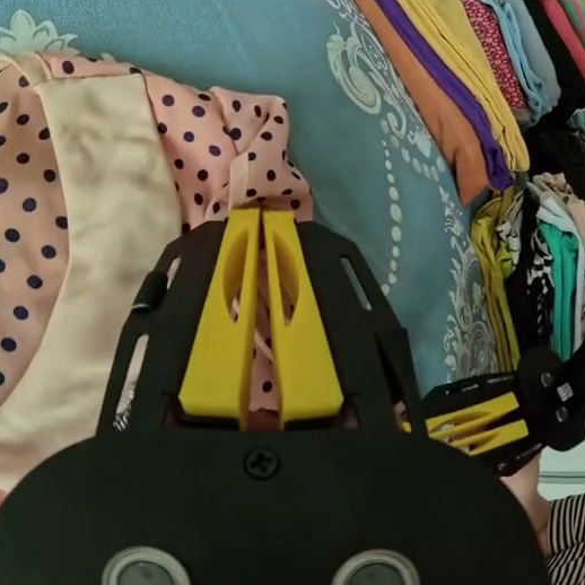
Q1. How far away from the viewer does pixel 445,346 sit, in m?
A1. Approx. 0.354 m

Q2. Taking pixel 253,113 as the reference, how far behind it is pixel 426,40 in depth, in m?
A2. Approx. 0.132 m

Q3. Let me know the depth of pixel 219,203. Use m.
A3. Approx. 0.163 m

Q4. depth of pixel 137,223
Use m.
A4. Approx. 0.134 m

